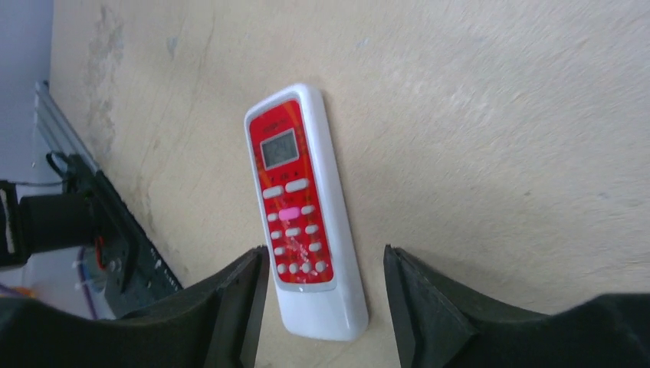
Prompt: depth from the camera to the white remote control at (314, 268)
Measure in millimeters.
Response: Roughly 169 millimeters.

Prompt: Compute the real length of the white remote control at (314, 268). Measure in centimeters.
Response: I'd say 12.9 centimeters.

